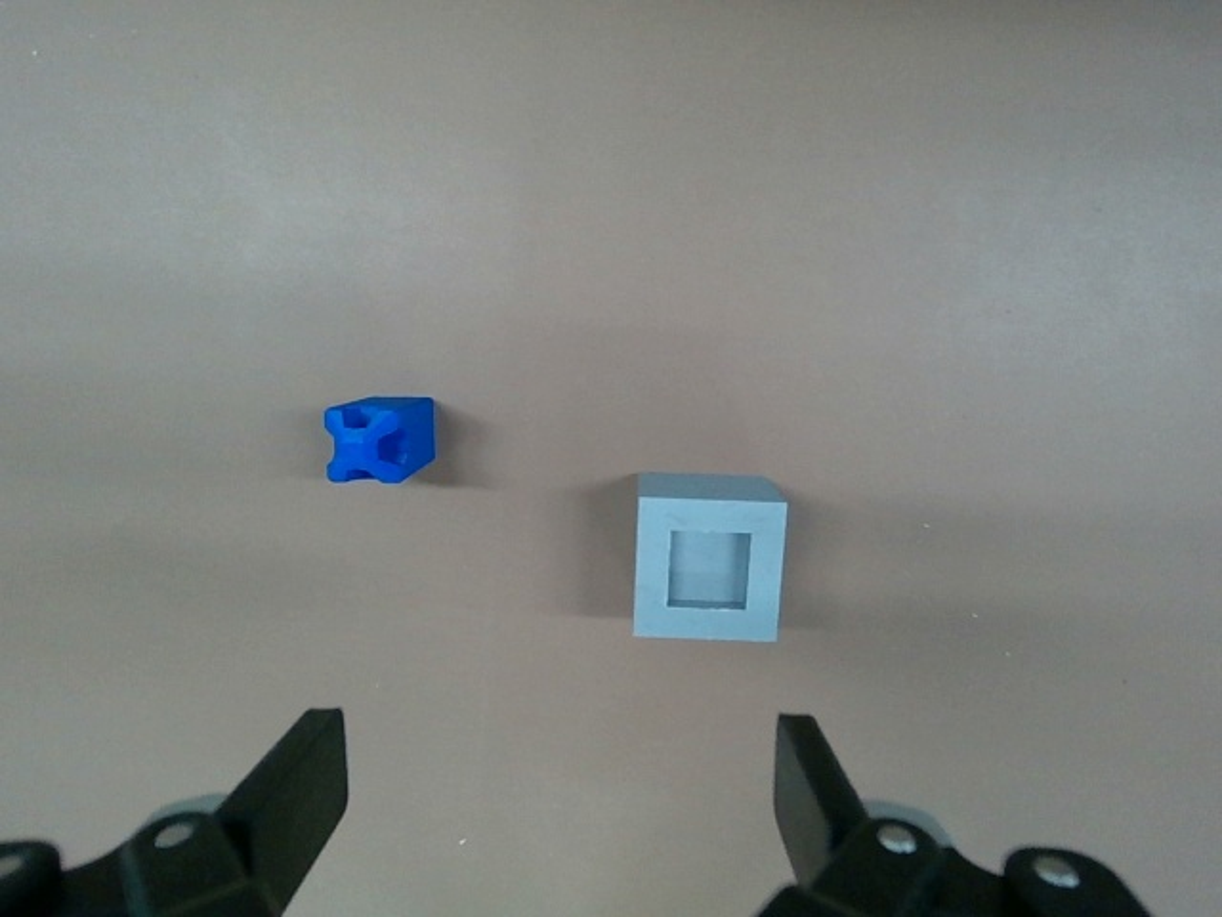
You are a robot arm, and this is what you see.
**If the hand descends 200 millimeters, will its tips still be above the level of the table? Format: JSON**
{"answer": true}

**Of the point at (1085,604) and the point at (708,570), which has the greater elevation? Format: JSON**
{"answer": "point at (708,570)"}

